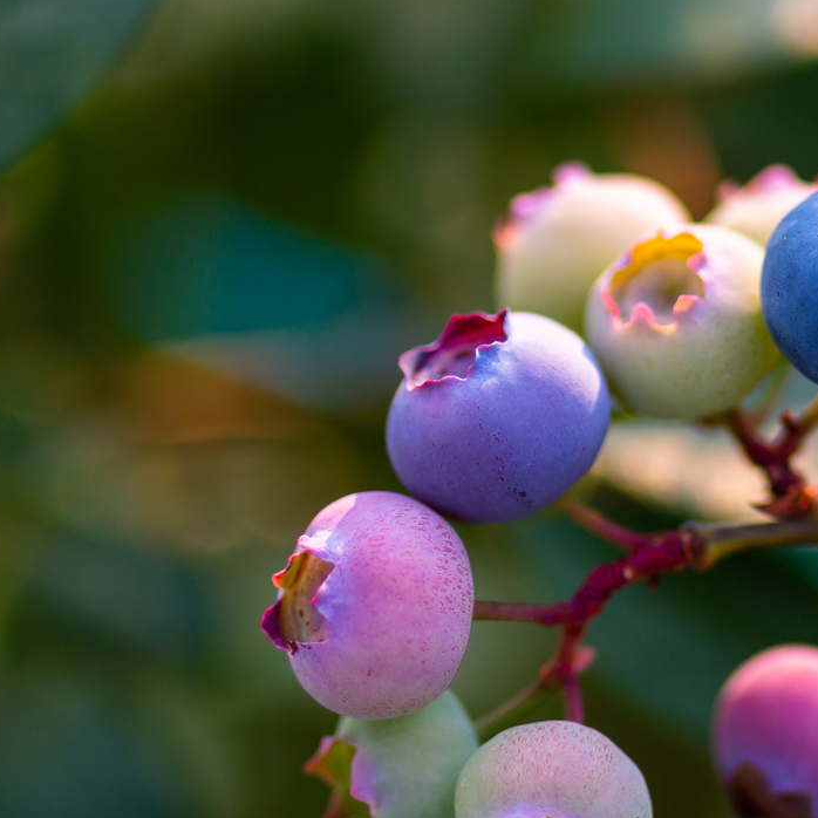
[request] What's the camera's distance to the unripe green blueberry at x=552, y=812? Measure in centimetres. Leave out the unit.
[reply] 10.4
